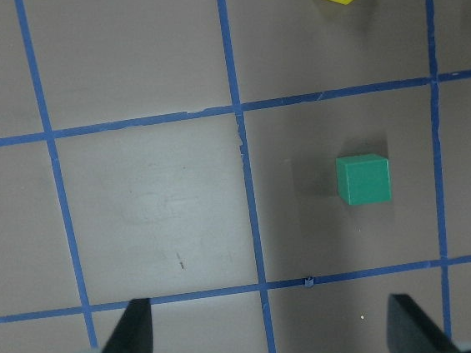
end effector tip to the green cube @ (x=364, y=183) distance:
0.31 m
